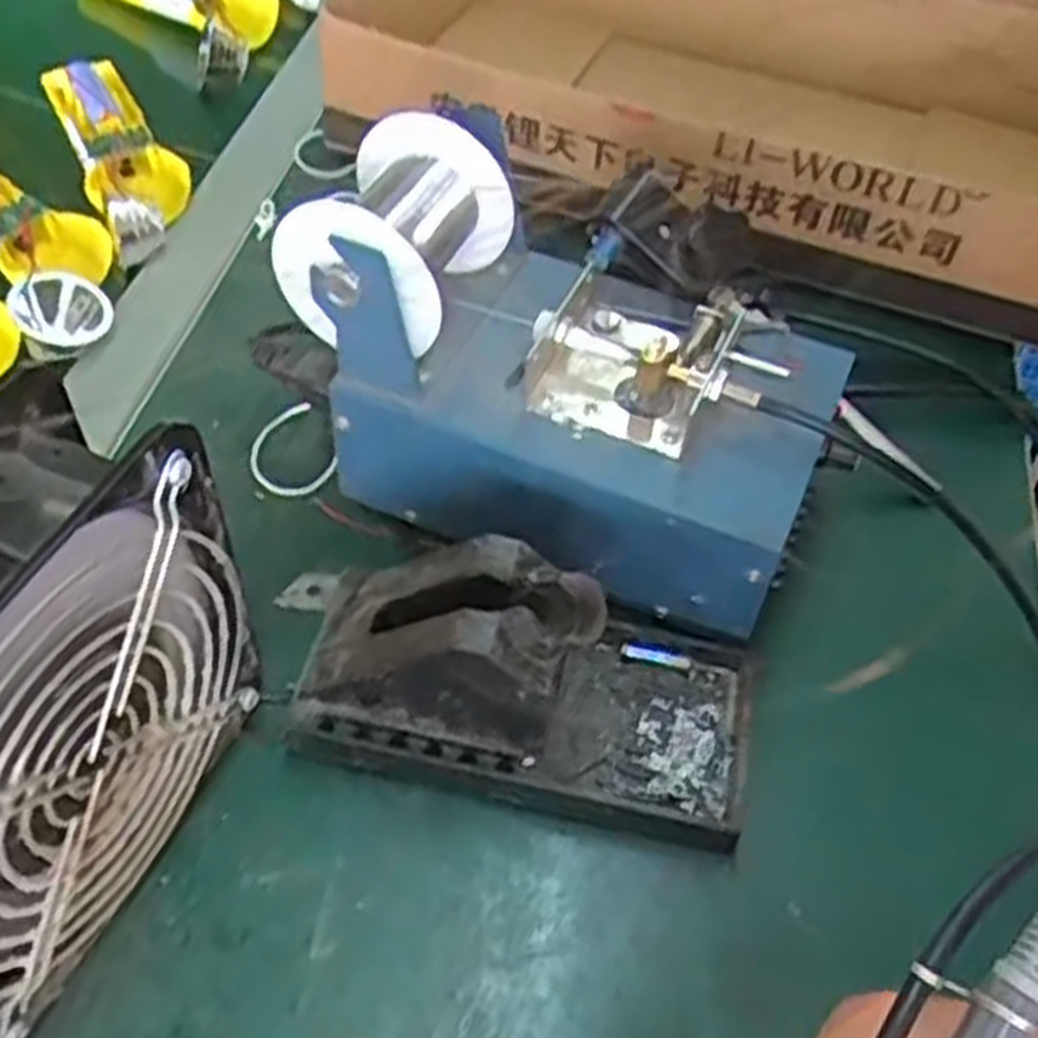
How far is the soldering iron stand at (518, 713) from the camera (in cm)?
38.7
